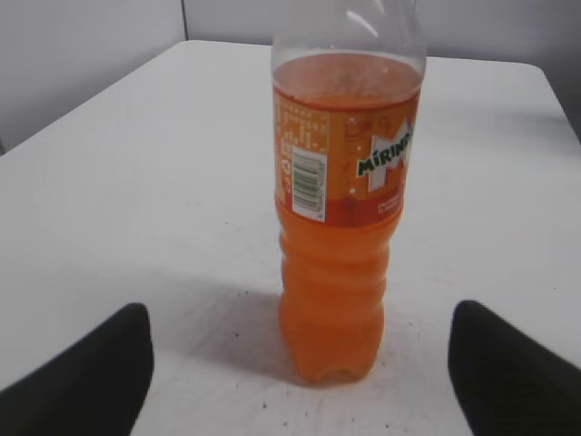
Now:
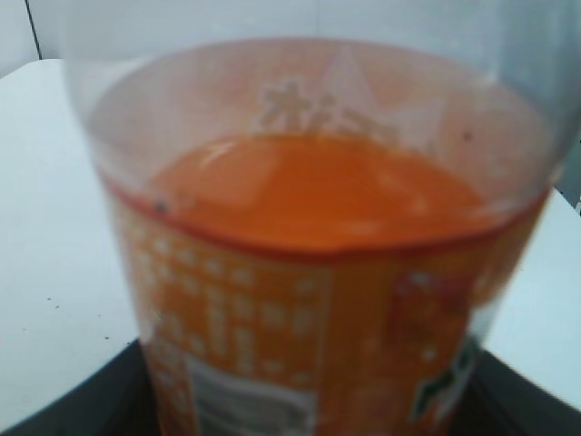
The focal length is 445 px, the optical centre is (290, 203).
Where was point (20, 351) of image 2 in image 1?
[192, 219]
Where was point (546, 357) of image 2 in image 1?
[531, 269]
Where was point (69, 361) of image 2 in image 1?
[219, 227]
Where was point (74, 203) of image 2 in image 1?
[220, 143]
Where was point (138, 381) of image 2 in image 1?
on the gripper
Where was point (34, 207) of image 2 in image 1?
[196, 144]
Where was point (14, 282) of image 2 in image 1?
[187, 184]
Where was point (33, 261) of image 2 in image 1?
[197, 175]
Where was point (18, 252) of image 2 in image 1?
[188, 169]
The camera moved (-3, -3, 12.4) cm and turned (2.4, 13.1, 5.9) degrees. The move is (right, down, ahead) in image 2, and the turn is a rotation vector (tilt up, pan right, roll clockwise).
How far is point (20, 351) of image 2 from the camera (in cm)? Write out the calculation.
Match in image 1: (192, 219)
Lens distortion: small
With the camera's turn undone = (192, 219) rotated by (-2.4, -13.1, -5.9) degrees = (81, 256)
Shift in y = 256 - 351 = -95 px
Pixels from centre = 256 - 203 = 53 px
Depth = (focal length * move down - pixels from centre * move ahead) / shift = (445 * (-3) - 53 * 12.4) / (-95) = (-1335 - 657.2) / (-95) = -1992.2 / (-95) = 21.0 cm
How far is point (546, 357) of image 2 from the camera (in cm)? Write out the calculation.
Match in image 1: (531, 269)
Lens distortion: small
With the camera's turn undone = (531, 269) rotated by (-2.4, -13.1, -5.9) degrees = (419, 263)
Shift in x = 419 - 546 = -127 px
Pixels from centre = 419 - 290 = 129 px
Depth = (focal length * move right - pixels from centre * move ahead) / shift = (445 * (-3) - 129 * 12.4) / (-127) = (-1335 - 1599.6) / (-127) = -2934.6 / (-127) = 23.1 cm
